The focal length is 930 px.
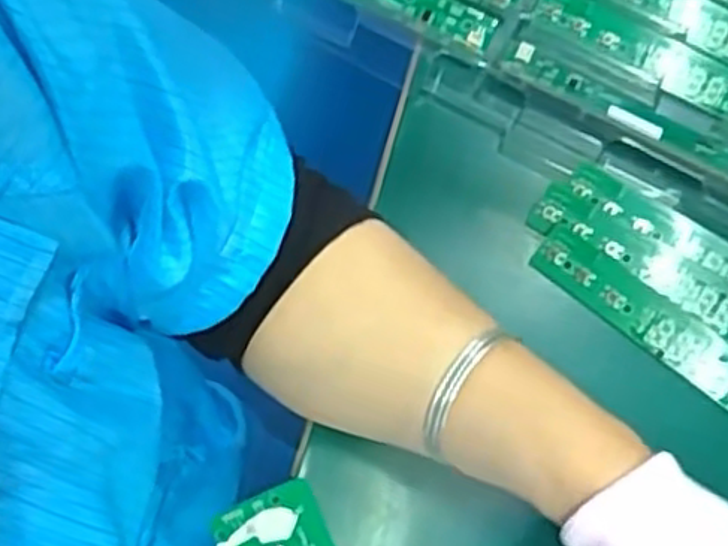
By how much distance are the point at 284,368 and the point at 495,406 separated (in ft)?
0.308

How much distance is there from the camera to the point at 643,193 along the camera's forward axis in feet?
1.614

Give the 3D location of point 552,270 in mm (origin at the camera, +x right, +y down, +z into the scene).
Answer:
(95, -1, 481)

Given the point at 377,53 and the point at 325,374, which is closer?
the point at 325,374

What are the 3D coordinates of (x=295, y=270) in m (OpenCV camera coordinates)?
(-0.030, -0.001, 0.403)

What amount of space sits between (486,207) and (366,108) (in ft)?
0.282

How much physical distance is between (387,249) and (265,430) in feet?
0.841

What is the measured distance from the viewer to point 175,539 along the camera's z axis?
0.492 meters

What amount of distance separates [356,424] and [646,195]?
0.197 meters

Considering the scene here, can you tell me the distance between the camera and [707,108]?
1.706 feet

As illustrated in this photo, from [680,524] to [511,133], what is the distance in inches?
8.91

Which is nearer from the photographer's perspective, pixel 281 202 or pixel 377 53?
pixel 281 202

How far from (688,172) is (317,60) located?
8.14 inches

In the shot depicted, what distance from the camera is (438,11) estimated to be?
1.713ft

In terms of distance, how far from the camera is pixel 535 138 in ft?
1.647

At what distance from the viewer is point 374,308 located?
401mm

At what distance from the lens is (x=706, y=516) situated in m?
0.361

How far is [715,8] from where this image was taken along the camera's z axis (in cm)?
54.2

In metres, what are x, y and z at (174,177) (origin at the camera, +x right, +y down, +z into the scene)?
(-0.066, -0.033, 0.319)

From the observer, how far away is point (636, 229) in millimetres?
485
